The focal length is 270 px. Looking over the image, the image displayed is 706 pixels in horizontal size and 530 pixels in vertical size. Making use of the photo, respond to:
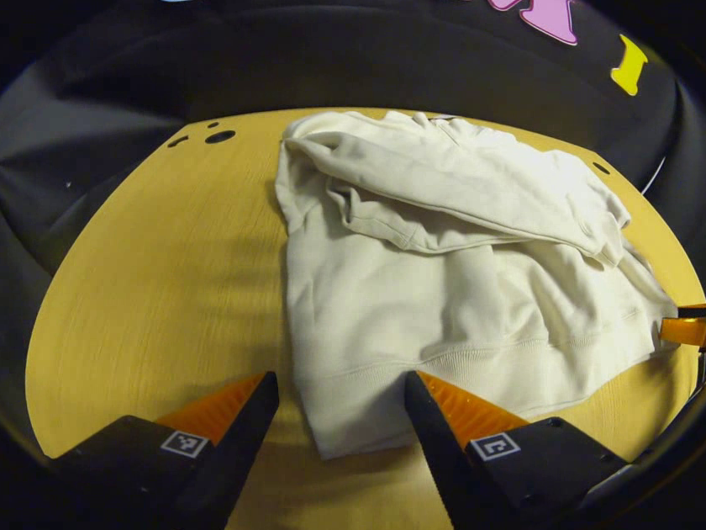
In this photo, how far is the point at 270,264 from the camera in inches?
8.35

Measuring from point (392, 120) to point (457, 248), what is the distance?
0.29 metres

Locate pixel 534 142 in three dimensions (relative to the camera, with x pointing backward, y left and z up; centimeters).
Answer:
(-42.5, -39.4, 29.9)

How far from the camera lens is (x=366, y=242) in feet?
0.67

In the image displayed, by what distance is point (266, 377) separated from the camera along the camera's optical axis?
0.437 feet

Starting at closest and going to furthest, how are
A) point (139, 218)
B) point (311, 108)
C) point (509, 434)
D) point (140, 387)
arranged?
point (509, 434)
point (140, 387)
point (139, 218)
point (311, 108)

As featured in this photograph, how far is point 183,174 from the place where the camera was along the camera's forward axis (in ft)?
1.00

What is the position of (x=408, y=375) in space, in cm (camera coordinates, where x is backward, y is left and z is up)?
(-13.9, -3.2, -7.1)

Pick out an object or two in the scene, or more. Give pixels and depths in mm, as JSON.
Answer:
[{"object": "table", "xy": [170, 292], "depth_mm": 190}, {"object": "cream garment", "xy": [455, 292], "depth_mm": 176}]

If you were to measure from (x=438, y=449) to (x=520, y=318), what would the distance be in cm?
12.2

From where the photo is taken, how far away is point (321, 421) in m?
0.13

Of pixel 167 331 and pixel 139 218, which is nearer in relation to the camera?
pixel 167 331

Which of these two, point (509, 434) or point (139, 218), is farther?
point (139, 218)

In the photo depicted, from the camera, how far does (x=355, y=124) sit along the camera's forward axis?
1.006ft

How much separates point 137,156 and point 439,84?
0.64m

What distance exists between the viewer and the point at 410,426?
127mm

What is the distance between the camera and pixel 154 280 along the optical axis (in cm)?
19.6

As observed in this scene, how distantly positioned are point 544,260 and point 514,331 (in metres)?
0.09
